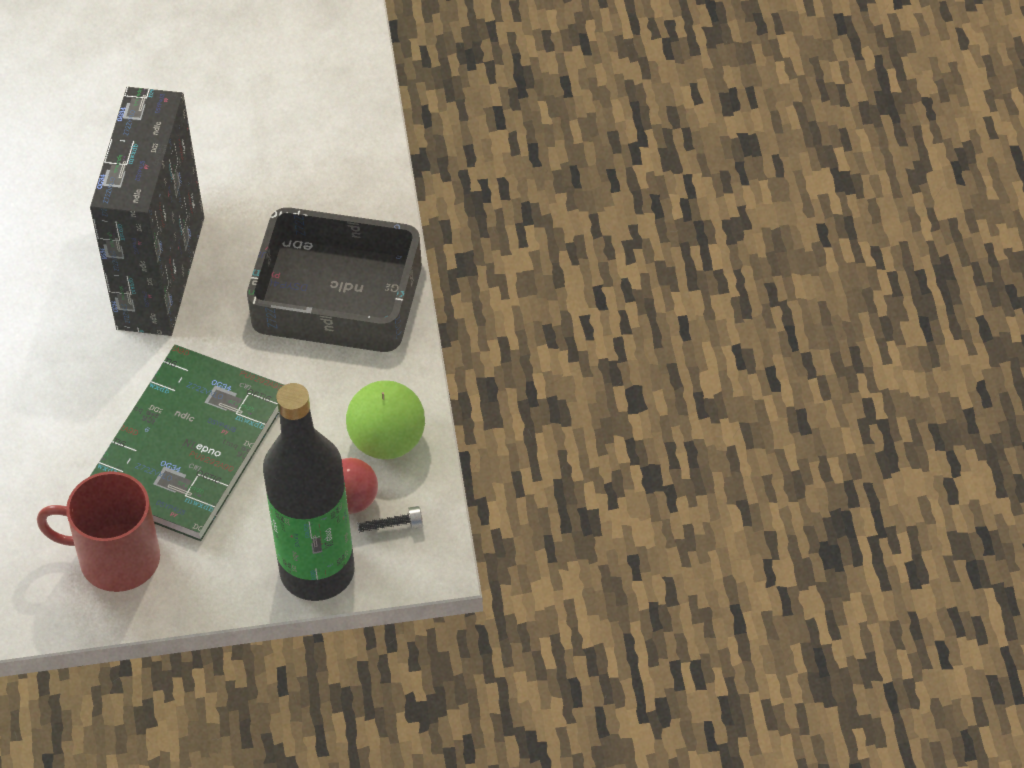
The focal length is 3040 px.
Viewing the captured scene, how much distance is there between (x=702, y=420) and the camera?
430.2cm

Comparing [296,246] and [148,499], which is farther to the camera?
[296,246]

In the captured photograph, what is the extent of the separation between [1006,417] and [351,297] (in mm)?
1360

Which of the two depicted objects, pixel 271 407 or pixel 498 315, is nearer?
pixel 271 407

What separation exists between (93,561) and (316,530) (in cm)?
24.0

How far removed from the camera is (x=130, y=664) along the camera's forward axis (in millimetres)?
4092

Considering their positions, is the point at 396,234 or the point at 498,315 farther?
the point at 498,315

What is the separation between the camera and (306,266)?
10.765ft

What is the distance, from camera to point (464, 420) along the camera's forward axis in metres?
4.311

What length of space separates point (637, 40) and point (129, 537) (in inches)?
76.84

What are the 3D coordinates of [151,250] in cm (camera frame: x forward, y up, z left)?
(311.5, 13.7, 36.9)

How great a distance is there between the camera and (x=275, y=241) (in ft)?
10.728

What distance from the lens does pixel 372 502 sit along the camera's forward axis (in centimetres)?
308.4

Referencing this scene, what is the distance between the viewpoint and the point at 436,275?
175.68 inches

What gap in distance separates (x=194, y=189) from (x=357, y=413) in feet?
1.132

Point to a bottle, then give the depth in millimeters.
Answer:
(307, 503), 2896 millimeters

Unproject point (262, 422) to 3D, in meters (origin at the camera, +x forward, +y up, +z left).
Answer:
(3.147, -0.040, 0.258)

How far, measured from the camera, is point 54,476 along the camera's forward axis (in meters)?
3.134

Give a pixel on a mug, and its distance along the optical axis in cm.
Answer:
(109, 530), 308.9 cm
